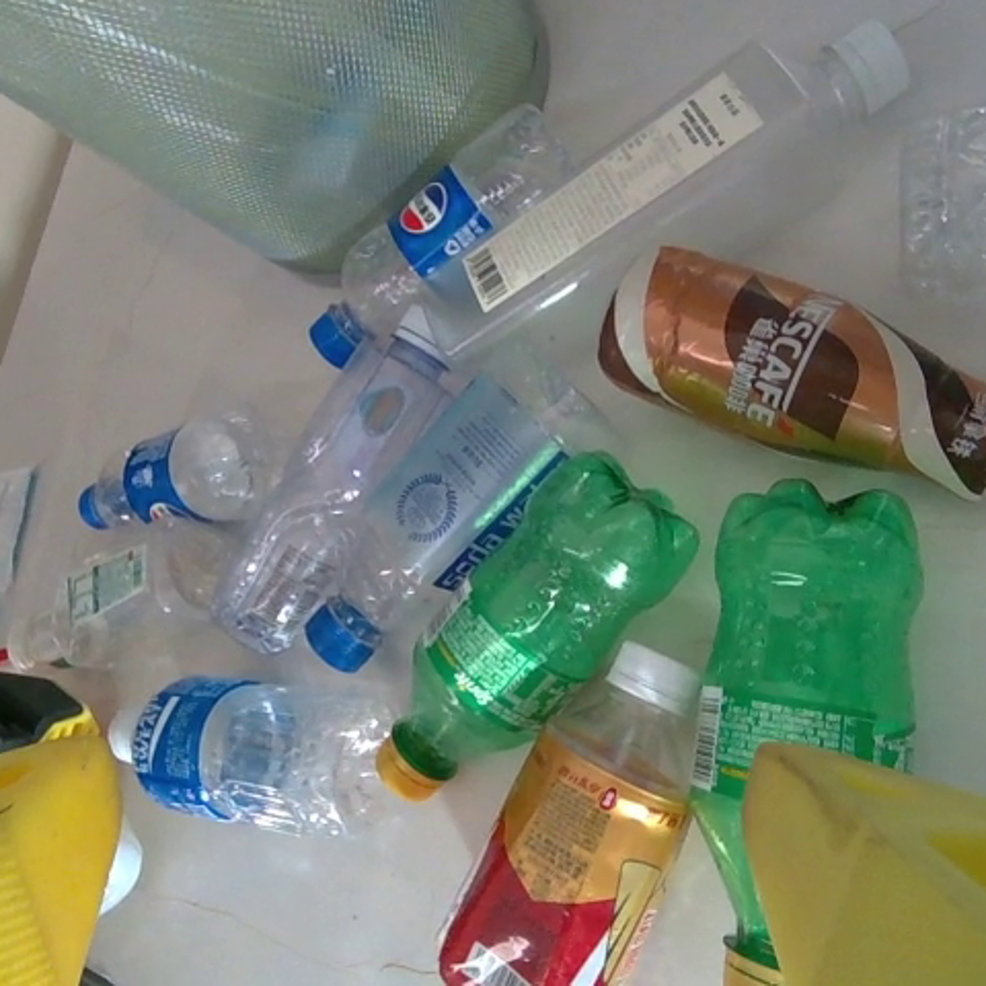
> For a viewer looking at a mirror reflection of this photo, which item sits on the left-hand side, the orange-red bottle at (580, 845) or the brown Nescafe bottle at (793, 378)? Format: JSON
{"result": "the brown Nescafe bottle"}
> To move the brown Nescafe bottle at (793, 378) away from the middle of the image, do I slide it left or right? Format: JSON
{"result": "right"}
